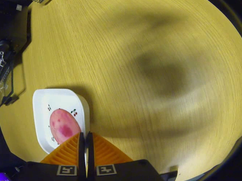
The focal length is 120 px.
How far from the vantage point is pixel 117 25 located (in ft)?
0.507

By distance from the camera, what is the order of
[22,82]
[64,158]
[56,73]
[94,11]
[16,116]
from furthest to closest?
1. [16,116]
2. [22,82]
3. [56,73]
4. [94,11]
5. [64,158]

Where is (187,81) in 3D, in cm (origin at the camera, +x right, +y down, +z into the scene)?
(8.9, -1.2, 13.9)

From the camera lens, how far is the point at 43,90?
0.592 ft

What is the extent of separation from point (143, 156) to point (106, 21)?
0.253 metres

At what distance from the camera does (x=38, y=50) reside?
209mm

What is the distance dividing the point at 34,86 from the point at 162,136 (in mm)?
289

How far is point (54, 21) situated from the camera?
0.187m

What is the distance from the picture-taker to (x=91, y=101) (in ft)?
0.602

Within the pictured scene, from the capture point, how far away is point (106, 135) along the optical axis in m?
0.180

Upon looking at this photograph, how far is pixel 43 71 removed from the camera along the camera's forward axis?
0.212m

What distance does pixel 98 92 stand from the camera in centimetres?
17.8

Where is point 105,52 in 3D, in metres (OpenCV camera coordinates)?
(-0.020, -0.064, 0.167)

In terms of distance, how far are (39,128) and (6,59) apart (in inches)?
10.33

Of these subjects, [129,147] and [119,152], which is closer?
[119,152]

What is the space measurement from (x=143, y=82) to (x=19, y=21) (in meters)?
0.386

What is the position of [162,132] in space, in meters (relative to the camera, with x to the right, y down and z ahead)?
(0.063, 0.066, 0.153)

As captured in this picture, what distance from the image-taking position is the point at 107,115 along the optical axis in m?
0.177

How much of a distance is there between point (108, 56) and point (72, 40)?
0.266 ft

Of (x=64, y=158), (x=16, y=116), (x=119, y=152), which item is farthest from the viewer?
(x=16, y=116)

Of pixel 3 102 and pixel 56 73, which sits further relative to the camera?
pixel 3 102

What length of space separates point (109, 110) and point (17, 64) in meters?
0.323

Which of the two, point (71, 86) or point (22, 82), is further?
point (22, 82)
